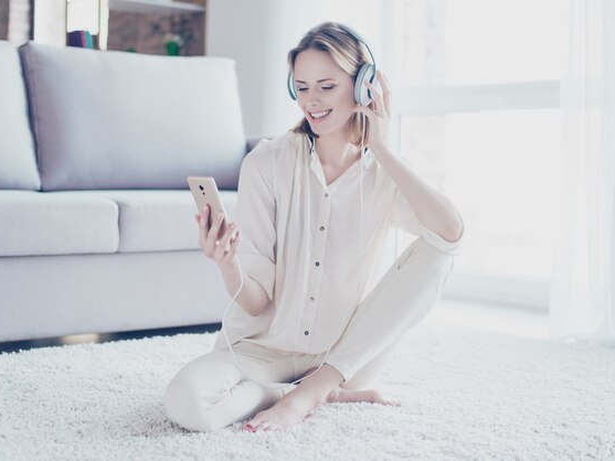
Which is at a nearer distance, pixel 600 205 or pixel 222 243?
pixel 222 243

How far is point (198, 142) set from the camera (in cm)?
336

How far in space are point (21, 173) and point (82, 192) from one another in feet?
0.76

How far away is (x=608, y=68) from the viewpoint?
295cm

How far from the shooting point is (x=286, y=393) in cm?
184

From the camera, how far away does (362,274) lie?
1.95 meters

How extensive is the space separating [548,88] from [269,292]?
6.89ft

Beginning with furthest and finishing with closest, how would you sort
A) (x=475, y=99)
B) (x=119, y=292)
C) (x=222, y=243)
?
1. (x=475, y=99)
2. (x=119, y=292)
3. (x=222, y=243)

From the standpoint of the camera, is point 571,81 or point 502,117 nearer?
point 571,81

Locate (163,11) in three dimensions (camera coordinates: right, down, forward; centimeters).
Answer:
(-81, -123, 488)

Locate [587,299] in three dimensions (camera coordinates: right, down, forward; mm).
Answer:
(973, 240, 3029)

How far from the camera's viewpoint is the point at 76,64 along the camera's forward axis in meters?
3.23

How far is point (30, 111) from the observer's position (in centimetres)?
315

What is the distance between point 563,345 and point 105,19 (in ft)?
10.3

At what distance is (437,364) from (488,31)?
206 centimetres

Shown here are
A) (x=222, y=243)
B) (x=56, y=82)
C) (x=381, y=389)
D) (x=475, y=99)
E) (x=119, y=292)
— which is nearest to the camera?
(x=222, y=243)

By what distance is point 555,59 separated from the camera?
3674mm

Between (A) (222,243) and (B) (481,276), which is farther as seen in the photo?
(B) (481,276)

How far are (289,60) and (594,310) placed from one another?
1.63 metres

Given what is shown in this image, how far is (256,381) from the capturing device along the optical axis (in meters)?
1.82

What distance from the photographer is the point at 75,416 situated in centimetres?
177

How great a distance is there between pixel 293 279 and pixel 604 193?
4.99 feet

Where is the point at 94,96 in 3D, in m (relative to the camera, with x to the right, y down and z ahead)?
(-0.79, -0.50, 3.20)
